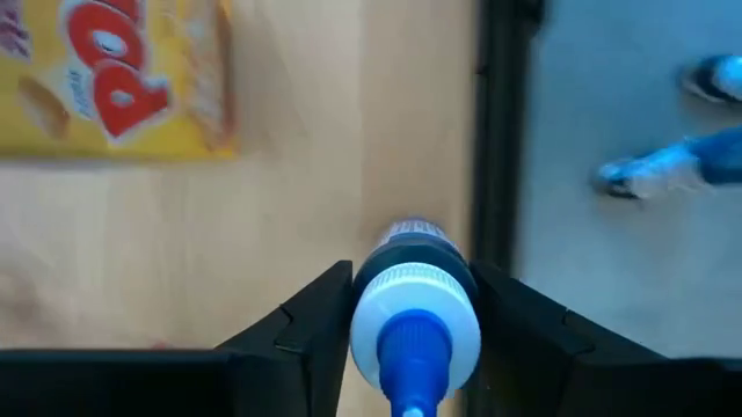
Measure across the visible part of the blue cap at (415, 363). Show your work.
True size ≈ 1.3 cm
Edges: (379, 363), (449, 363)
Size in pixels = 449 - 379 = 70 px
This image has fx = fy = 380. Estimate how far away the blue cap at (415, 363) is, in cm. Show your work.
Distance = focal length × true size / size in pixels = 380 × 1.3 / 70 = 7.1 cm
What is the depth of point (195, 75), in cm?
13.3
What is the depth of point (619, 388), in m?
0.048
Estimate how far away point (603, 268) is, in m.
0.873
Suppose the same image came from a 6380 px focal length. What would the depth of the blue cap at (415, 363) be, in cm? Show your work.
Distance = focal length × true size / size in pixels = 6380 × 1.3 / 70 = 118.5 cm
